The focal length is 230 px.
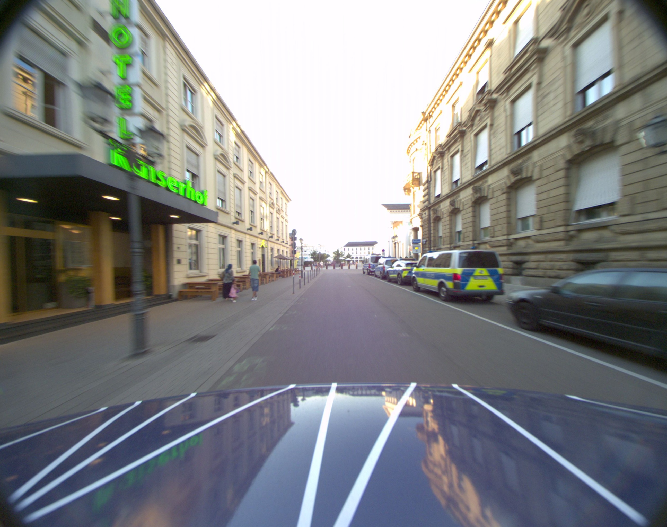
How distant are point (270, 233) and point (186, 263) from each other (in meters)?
14.7

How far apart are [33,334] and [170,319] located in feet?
8.69

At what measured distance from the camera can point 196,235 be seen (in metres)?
12.1

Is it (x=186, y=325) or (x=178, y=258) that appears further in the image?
(x=178, y=258)

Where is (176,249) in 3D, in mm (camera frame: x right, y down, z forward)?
(-6872, -709, 10151)

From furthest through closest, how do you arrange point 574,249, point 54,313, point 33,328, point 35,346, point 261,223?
point 261,223, point 574,249, point 54,313, point 33,328, point 35,346

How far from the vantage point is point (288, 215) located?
35.6 meters

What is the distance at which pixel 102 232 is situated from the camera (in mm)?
7211

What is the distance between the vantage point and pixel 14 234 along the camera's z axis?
6208mm

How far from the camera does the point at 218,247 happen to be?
556 inches

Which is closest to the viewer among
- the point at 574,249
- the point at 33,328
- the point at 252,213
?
the point at 33,328

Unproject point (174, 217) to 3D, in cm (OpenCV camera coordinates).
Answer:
(-557, -167, 812)

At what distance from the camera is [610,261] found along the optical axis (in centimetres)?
881

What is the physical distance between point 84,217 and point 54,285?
2256 millimetres

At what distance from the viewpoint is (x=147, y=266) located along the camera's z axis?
9.88 meters

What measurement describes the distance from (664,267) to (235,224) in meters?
19.1

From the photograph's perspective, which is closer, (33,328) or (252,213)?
(33,328)

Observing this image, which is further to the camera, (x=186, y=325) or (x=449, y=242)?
(x=449, y=242)

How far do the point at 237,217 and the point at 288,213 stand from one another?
1979cm

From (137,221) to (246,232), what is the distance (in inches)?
391

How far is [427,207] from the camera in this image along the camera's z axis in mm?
25296

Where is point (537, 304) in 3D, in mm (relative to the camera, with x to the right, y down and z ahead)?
(4124, 783, 4754)

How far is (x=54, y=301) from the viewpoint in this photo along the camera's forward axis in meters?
7.07
